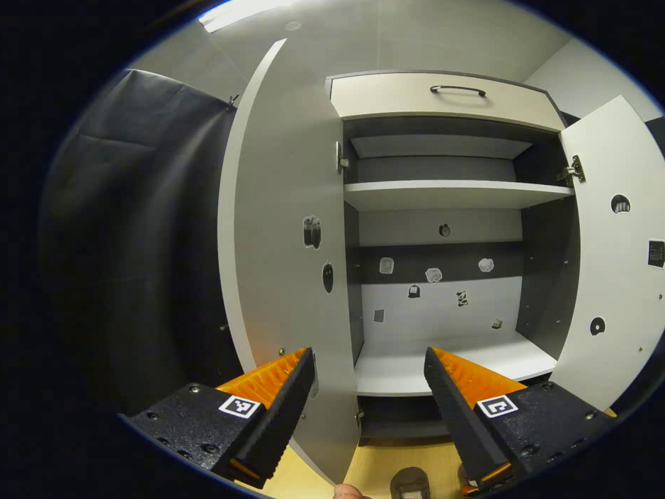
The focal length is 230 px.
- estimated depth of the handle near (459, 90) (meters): 0.332
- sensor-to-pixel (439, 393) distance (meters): 0.088
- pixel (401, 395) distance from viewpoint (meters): 0.353
